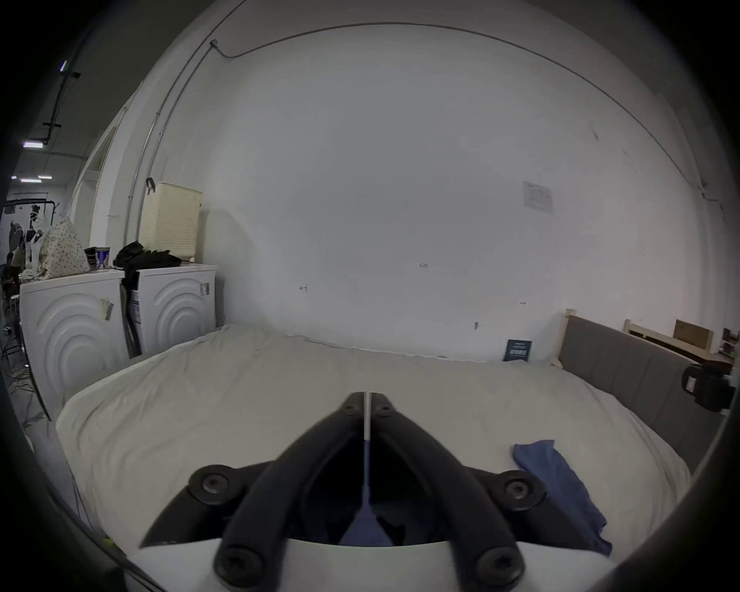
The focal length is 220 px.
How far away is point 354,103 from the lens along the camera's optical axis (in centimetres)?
100.8

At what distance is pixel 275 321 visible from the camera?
4.125 feet

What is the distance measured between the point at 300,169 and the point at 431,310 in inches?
43.60

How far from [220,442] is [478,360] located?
1226 mm

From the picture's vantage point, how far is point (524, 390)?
69.9 centimetres

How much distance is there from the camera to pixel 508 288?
1055 mm

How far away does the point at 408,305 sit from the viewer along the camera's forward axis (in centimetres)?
113.6

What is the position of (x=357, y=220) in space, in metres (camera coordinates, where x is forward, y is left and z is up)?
(1.115, 0.068, 0.407)

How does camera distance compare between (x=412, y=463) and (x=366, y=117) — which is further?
(x=366, y=117)

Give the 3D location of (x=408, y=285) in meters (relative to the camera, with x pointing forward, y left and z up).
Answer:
(1.123, -0.196, 0.063)

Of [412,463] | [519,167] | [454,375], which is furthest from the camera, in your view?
[519,167]

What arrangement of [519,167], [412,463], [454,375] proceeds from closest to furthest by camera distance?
[412,463] < [454,375] < [519,167]

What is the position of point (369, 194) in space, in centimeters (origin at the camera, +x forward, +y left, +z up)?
(108.7, 0.5, 54.6)

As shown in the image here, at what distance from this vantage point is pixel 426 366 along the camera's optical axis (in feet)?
3.09

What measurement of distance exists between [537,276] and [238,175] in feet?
6.55

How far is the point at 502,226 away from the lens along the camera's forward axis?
1.02 metres

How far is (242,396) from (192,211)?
1290 millimetres

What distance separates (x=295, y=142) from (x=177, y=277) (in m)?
1.04

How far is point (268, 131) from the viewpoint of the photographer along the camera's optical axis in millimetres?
1105

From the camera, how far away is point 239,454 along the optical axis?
34.0 cm

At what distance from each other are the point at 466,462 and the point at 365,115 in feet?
5.30

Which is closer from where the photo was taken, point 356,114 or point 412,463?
point 412,463

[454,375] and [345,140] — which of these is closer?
[454,375]
